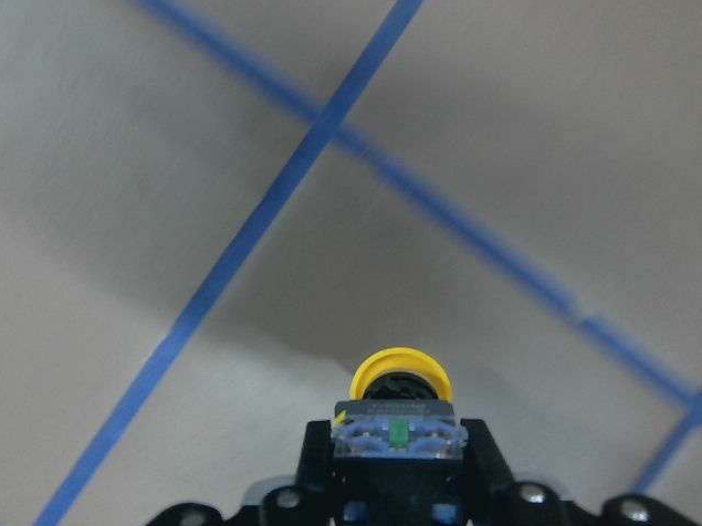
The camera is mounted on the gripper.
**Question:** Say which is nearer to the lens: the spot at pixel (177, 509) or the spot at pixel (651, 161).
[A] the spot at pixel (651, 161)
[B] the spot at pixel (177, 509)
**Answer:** [B]

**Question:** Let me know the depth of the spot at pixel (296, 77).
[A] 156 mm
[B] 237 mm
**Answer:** [B]

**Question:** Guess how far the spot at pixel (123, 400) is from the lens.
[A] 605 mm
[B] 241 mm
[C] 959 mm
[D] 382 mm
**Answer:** [B]

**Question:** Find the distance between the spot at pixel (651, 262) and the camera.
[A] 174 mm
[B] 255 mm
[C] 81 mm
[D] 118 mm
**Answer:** [B]

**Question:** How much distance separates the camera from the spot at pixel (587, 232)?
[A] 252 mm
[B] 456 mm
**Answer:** [A]

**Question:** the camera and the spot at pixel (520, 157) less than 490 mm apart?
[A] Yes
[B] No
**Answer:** [A]

